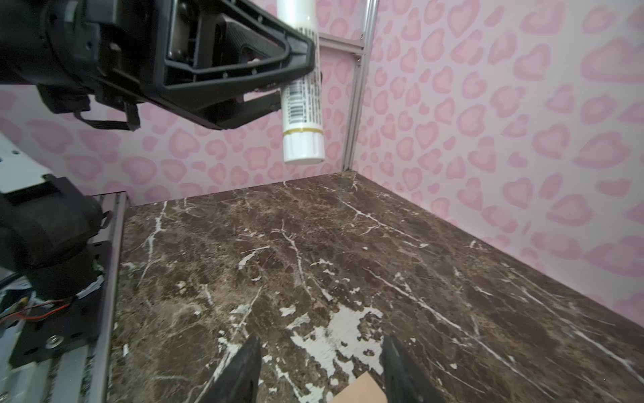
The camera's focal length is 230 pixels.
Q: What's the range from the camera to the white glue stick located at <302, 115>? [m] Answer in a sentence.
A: From where the picture was taken, the white glue stick located at <302, 115> is about 0.126m away.
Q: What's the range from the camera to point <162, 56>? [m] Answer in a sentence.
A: From where the picture was taken, point <162, 56> is about 0.113m away.
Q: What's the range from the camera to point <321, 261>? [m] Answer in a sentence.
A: From where the picture was taken, point <321, 261> is about 0.432m away.
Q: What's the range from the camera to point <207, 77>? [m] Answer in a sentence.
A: From where the picture was taken, point <207, 77> is about 0.119m away.
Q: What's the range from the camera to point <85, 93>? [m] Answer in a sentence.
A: From where the picture was taken, point <85, 93> is about 0.162m away.
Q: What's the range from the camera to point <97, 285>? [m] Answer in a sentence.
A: From where the picture was taken, point <97, 285> is about 0.322m away.
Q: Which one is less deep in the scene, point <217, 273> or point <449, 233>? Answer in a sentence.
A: The nearer to the camera, of point <217, 273> and point <449, 233>, is point <217, 273>.
